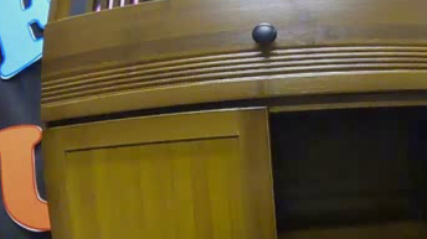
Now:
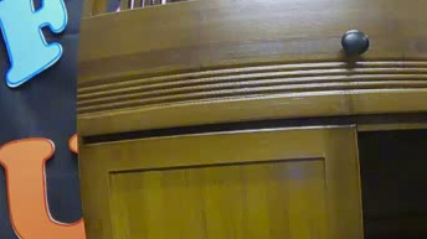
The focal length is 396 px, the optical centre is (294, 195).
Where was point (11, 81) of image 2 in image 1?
[4, 73]
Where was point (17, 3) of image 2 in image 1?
[9, 1]
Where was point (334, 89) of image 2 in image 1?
[250, 76]
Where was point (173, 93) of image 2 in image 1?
[115, 84]
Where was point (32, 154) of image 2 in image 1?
[23, 139]
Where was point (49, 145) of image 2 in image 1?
[37, 131]
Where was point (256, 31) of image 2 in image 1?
[187, 27]
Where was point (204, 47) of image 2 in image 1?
[141, 44]
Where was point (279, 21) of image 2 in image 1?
[206, 18]
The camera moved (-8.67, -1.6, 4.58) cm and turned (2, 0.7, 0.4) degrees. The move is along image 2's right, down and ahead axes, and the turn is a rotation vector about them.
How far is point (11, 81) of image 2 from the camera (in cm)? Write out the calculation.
In image 1: (4, 73)
Lens distortion: too large to triangulate
Estimated depth ~ 70.4 cm
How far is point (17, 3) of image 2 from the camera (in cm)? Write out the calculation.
In image 1: (9, 1)
Lens distortion: too large to triangulate
Estimated depth ~ 68.0 cm
